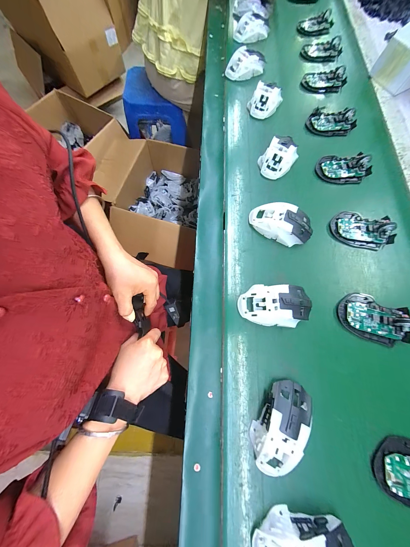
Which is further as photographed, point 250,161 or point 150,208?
point 150,208

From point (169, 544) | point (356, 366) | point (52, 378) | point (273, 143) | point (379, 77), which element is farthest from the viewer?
point (169, 544)

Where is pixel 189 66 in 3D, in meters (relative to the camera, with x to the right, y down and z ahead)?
(-0.059, -0.795, 0.752)

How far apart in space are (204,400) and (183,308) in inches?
8.97

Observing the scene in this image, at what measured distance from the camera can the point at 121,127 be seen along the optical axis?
0.94m

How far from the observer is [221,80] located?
0.50 m

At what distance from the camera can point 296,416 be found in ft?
0.83

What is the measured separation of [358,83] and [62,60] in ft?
4.88

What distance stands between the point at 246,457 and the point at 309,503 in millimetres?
93

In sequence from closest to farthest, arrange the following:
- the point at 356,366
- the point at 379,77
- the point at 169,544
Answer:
1. the point at 356,366
2. the point at 379,77
3. the point at 169,544

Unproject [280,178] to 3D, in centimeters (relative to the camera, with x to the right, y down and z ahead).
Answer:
(15.8, -19.8, 40.8)

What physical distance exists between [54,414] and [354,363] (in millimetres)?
400

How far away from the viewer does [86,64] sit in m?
1.11

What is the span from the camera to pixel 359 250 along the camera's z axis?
37.0 centimetres

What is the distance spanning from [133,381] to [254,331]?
19.8 cm

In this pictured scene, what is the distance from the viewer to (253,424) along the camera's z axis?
0.909ft

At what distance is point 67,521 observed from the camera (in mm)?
212

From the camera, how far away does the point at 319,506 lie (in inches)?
9.96

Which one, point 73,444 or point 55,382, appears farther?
point 73,444

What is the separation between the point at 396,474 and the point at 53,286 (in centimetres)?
47.2

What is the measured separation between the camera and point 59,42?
3.315 feet

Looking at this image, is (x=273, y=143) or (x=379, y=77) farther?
(x=379, y=77)

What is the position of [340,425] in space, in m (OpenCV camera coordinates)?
(0.198, 0.221, 0.284)
